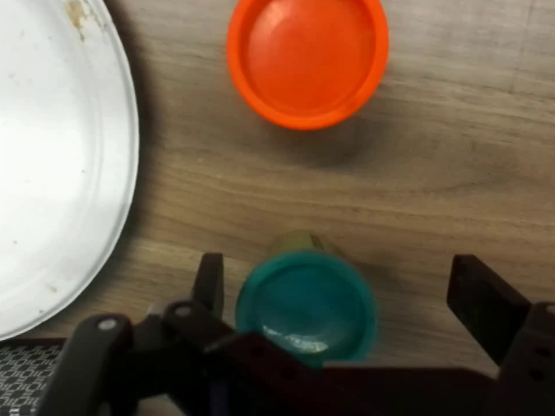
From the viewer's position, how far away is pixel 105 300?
21.5 cm

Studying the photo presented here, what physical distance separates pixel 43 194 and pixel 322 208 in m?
0.14

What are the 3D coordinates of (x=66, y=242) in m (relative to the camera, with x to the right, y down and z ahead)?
(-0.100, 0.017, 0.197)

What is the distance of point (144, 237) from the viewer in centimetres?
20.7

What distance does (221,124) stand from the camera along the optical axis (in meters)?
0.19

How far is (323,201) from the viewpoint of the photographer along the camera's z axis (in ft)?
0.65

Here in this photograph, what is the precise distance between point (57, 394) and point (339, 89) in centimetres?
11.4

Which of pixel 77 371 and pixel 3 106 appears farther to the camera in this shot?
pixel 3 106

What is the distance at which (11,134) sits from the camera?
0.646 ft

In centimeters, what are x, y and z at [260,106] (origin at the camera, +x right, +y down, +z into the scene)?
(-0.6, -3.3, 13.7)

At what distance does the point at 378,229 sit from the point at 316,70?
90 mm

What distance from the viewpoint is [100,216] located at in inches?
7.35

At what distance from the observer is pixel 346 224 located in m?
0.20

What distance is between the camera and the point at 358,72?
13.7 cm

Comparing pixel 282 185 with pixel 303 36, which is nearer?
pixel 303 36

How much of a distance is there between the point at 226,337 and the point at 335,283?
0.07m

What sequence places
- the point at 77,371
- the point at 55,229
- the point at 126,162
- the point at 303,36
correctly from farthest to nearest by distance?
the point at 55,229 > the point at 126,162 > the point at 303,36 > the point at 77,371
